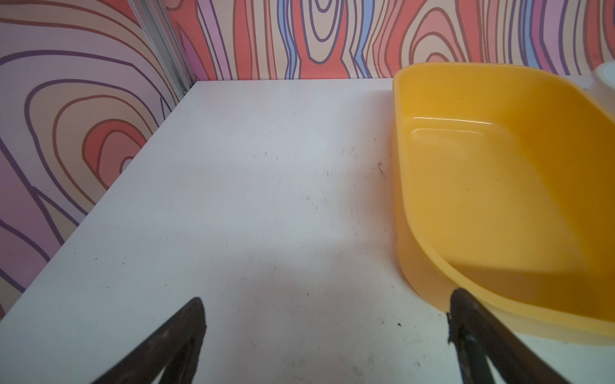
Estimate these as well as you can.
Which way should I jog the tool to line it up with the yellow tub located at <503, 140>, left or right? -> Easy: right.
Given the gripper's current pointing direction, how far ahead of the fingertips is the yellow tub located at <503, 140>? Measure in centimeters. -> Around 18.1 cm to go.
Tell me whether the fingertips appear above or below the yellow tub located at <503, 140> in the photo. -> In the photo, the fingertips are below the yellow tub located at <503, 140>.
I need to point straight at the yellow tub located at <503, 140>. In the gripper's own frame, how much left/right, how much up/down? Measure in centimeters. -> You'd move 22.6 cm to the right and 2.2 cm up.
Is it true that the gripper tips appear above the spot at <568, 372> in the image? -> Yes.
